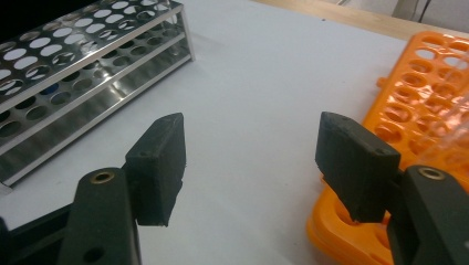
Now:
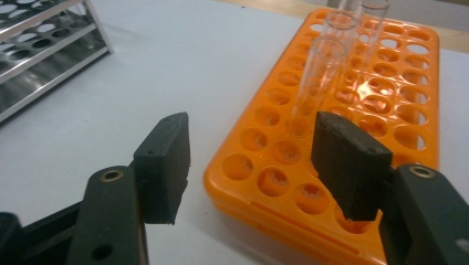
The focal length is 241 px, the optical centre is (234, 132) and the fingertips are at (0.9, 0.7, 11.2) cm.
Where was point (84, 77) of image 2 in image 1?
[168, 83]
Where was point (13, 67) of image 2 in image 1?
[117, 73]
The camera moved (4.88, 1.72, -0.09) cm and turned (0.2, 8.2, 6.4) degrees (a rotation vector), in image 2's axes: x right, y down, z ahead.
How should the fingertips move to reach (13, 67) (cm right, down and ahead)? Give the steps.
In image 1: (117, 73)
Lens distortion: small
Corrected for the turn = (117, 73) rotated by (-0.2, -8.2, -6.4) degrees = (64, 85)
Shift in x = 64 - 13 = 51 px
Pixels from centre = 64 - 234 = -170 px
Depth = (focal length × move right - pixels from centre × move ahead) / shift = (241 × 4.88 - (-170) × (-0.09)) / 51 = (1176.08 - 15.3) / 51 = 1160.78 / 51 = 22.8 cm
Right of the camera = (x - centre x) × depth / focal length = (13 - 234) × 22.8 / 241 = -20.9 cm
Down from the camera = (y - centre y) × depth / focal length = (67 - 132) × 22.8 / 241 = -6.1 cm
Offset = (right, down, depth) - fingertips = (-20.9, -6.1, 22.8) - (0.9, 0.7, 11.2) = (-21.8, -6.8, 11.6) cm
Between the fingers? no
